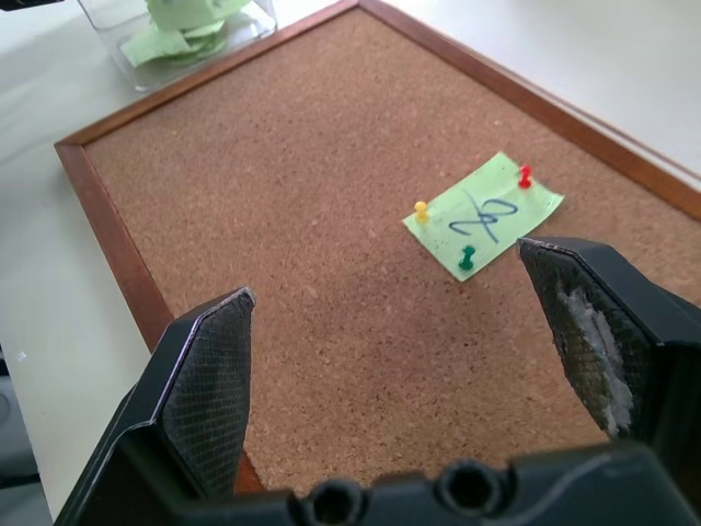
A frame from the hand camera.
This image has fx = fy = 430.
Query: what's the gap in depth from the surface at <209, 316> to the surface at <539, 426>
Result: Approximately 11.6 centimetres
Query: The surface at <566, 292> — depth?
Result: Approximately 8.0 centimetres
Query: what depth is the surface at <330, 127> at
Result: Approximately 30.1 centimetres
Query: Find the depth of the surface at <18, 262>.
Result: Approximately 26.5 centimetres
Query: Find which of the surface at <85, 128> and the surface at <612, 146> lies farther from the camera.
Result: The surface at <85, 128>
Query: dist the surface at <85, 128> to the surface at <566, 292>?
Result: Approximately 34.2 centimetres
